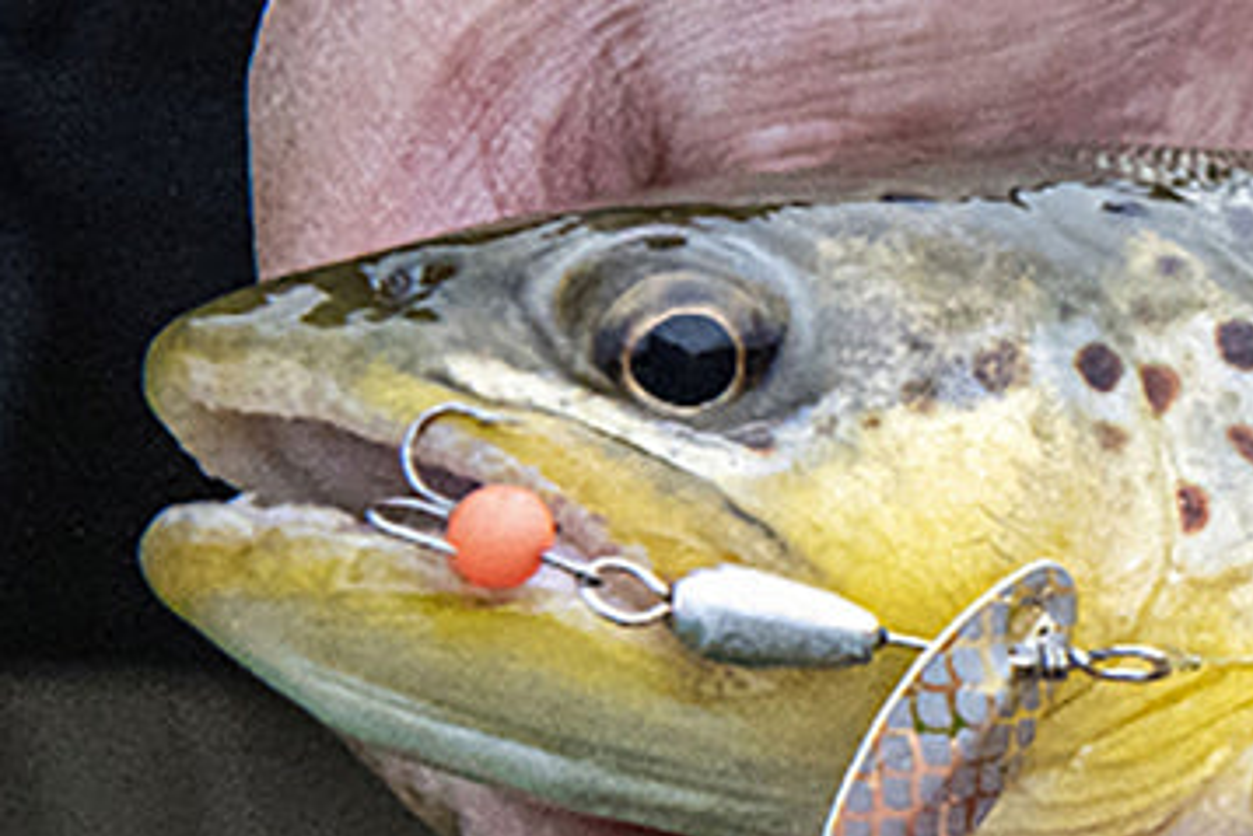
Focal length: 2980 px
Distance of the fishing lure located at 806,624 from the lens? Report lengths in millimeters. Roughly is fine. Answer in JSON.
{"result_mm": 220}
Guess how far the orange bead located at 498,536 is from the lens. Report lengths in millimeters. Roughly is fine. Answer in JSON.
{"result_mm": 217}
